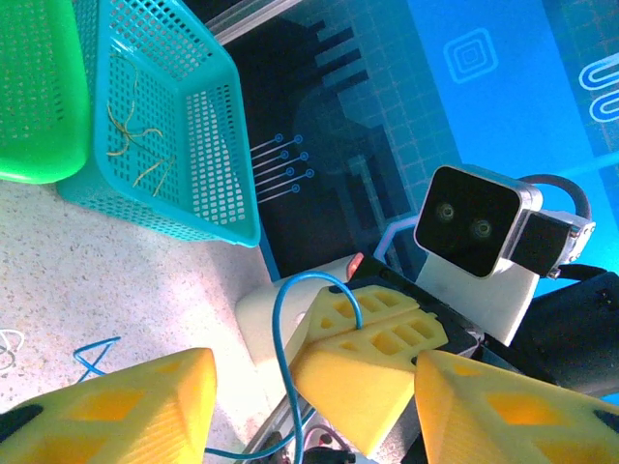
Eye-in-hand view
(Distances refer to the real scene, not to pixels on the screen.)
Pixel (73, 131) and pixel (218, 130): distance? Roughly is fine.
Straight line: 303 millimetres.
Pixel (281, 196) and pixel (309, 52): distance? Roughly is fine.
Straight line: 291 millimetres.
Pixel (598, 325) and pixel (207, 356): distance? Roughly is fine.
Straight line: 200 millimetres.
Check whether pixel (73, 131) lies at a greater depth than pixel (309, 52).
No.
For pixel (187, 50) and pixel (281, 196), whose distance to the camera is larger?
pixel (281, 196)
